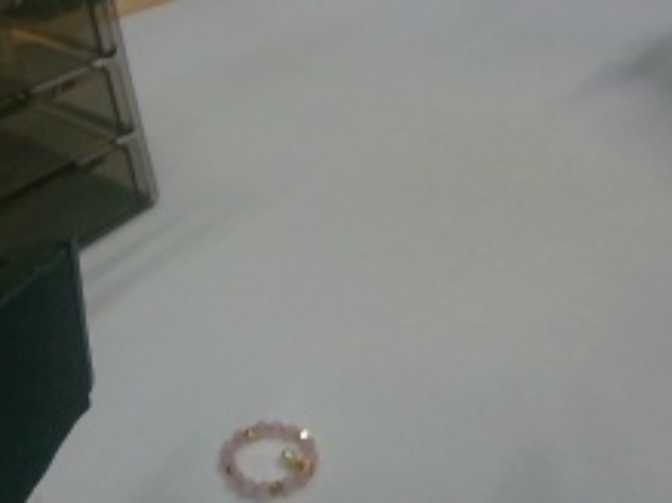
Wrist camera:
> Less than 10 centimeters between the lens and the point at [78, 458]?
No
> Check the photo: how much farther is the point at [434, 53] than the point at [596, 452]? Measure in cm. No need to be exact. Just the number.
23
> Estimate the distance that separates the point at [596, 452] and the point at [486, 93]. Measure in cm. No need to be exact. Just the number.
24
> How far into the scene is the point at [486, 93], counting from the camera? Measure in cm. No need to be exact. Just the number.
38
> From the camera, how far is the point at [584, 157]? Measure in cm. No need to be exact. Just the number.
33
